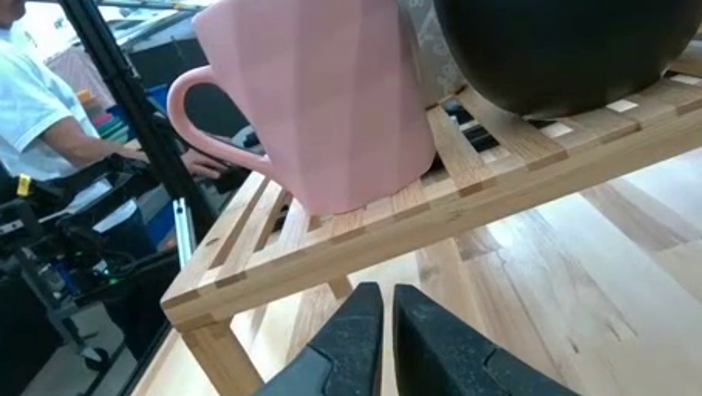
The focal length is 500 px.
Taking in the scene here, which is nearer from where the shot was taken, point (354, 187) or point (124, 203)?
point (354, 187)

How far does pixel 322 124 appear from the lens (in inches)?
8.55

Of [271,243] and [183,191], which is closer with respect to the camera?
[271,243]

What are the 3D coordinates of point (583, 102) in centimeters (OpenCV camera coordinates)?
(10.0, -4.1, 22.0)

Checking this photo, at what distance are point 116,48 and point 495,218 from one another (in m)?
0.706

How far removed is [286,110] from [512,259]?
0.302 m

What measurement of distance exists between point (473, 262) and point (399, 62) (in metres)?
0.290

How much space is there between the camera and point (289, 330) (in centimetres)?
49.6

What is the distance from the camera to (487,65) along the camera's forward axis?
0.221 m

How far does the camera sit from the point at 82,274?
2.896 feet

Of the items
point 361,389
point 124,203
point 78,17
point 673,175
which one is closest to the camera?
point 361,389

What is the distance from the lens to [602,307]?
0.347m

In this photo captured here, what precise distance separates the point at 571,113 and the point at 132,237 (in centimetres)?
88.2

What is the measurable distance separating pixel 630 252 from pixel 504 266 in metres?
0.099

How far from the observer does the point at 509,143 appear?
22.8 centimetres

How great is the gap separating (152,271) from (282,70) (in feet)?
2.524

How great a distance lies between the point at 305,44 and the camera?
0.202m

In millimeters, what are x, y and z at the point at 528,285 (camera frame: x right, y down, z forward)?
(143, 71, 403)

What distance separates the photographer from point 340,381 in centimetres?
6.2

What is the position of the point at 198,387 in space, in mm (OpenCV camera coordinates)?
(-150, 186, 476)

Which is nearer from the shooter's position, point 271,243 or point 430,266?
point 271,243

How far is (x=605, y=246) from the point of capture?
0.407 m

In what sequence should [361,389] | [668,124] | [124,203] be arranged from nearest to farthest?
[361,389], [668,124], [124,203]
